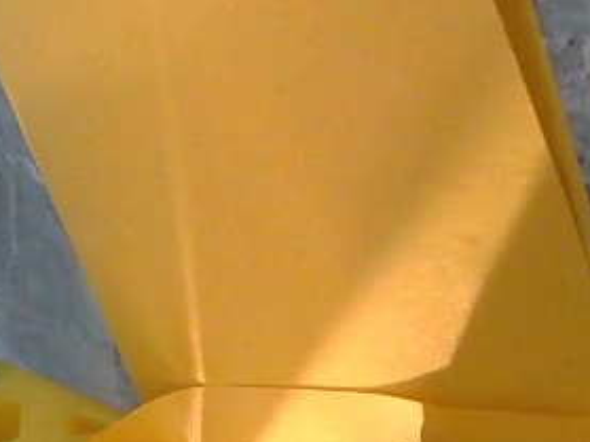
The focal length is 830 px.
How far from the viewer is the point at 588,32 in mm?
59

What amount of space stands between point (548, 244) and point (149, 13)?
6.2 centimetres

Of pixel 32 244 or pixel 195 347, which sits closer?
pixel 195 347

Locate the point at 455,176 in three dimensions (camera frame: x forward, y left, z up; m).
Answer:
(0.074, -0.015, 0.004)

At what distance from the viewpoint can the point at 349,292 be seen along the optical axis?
3.59 inches

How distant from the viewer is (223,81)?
9.8 cm

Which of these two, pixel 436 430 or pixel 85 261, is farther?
pixel 85 261

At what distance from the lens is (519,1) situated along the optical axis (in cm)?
6.3

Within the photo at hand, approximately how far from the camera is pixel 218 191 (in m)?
0.107

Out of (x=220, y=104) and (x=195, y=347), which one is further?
(x=195, y=347)

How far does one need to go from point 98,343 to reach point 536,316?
4.19 inches

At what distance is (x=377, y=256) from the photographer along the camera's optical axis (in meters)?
0.086

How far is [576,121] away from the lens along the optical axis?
0.063 metres

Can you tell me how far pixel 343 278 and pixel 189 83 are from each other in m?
0.032

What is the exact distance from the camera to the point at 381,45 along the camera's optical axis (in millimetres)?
76

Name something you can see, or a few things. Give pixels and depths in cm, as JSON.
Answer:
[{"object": "paper", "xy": [244, 58], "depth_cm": 9.3}]

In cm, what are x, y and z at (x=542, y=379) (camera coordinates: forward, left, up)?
(7.3, -2.2, -1.4)
